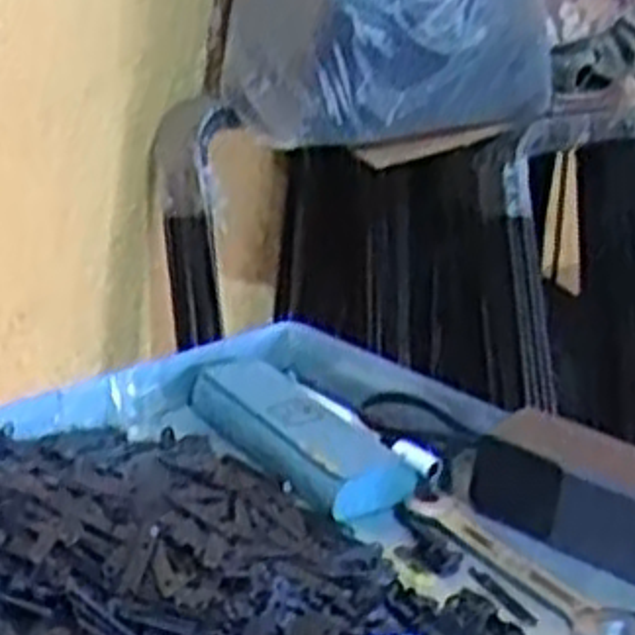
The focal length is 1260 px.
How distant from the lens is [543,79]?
63.18 inches

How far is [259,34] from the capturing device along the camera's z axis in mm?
1529

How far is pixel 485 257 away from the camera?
167.7cm

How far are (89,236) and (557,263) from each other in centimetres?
73.4

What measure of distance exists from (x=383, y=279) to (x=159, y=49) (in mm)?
427

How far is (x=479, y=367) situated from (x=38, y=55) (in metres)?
0.704

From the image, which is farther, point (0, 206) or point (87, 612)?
point (0, 206)

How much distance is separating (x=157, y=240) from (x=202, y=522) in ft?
3.572

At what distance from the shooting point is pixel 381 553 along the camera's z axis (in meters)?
0.667

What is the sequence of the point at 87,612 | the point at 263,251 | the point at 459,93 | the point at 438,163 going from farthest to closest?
the point at 263,251 > the point at 438,163 > the point at 459,93 > the point at 87,612

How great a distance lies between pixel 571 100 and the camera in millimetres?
1615

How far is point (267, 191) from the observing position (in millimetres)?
1868

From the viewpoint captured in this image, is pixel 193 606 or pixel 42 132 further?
pixel 42 132

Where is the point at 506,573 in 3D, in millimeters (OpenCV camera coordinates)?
(100, 135, 669)

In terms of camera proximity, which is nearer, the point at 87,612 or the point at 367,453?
the point at 87,612

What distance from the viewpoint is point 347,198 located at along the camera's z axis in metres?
1.732

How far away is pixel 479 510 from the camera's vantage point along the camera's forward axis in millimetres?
728

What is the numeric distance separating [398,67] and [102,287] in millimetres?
524

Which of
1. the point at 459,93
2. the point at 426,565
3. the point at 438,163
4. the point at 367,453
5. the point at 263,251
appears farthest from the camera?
the point at 263,251

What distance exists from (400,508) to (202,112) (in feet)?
3.052

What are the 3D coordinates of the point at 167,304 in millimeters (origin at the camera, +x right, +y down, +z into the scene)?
(-208, -18, 1747)

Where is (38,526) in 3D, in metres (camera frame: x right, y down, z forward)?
(-0.134, 0.100, 0.594)

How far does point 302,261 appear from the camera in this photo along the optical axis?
6.232 ft
